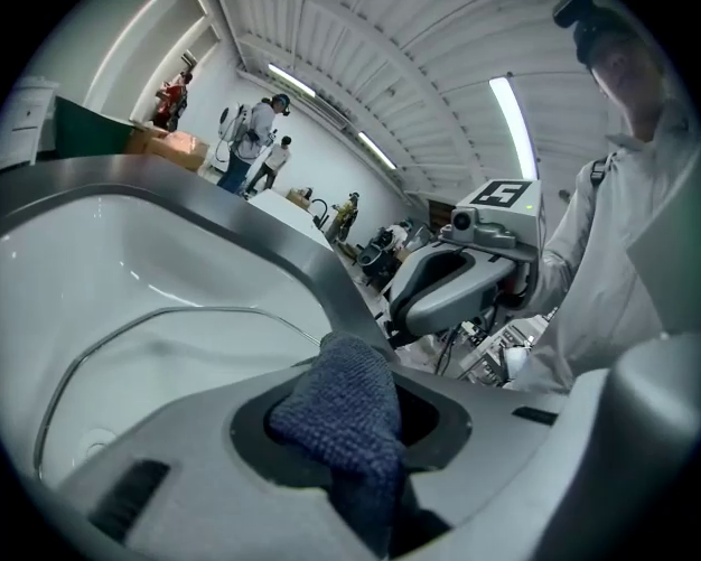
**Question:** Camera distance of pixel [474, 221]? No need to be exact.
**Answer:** 14 cm

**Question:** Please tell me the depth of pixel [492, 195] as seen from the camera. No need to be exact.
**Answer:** 14 cm

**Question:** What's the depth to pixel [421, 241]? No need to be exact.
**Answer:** 385 cm

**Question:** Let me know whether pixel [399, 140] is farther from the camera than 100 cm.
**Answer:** Yes

